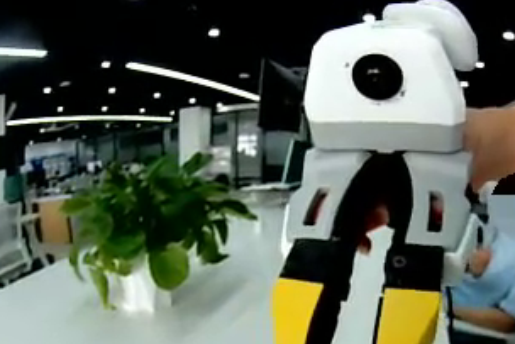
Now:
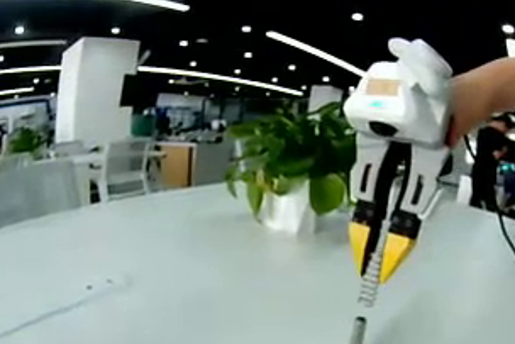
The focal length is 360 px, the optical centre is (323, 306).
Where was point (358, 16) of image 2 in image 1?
[214, 31]
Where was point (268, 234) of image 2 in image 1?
[126, 318]
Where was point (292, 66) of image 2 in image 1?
[157, 94]
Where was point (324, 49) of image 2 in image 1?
[185, 71]
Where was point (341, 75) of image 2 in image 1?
[206, 94]
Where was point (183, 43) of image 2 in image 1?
[47, 90]
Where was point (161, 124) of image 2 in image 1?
[37, 178]
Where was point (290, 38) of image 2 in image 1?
[150, 65]
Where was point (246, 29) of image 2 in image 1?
[106, 65]
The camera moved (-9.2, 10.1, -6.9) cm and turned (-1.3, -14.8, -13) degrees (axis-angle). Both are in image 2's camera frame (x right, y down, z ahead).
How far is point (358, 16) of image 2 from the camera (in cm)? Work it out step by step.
Same point in image 1: (214, 31)
Lens distortion: too large to triangulate
Estimated depth ~ 359.5 cm
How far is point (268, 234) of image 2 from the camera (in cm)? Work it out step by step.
Same point in image 1: (126, 318)
Lens distortion: too large to triangulate
Estimated depth ~ 75.6 cm
